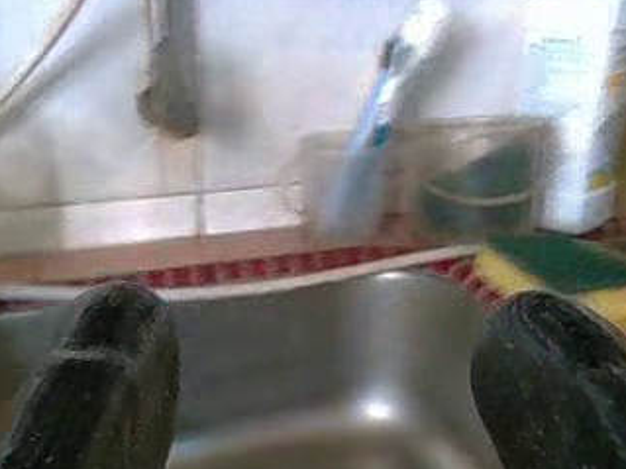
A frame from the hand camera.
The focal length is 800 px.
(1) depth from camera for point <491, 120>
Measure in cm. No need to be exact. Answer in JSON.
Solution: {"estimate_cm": 66}
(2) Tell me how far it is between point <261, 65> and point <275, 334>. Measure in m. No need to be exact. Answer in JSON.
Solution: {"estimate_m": 0.21}
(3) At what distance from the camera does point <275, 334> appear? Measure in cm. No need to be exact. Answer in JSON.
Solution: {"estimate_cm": 59}
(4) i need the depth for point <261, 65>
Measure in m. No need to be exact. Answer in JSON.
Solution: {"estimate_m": 0.62}
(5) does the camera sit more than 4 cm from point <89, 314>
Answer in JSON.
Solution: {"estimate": true}
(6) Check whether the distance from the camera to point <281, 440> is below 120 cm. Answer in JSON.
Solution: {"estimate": true}
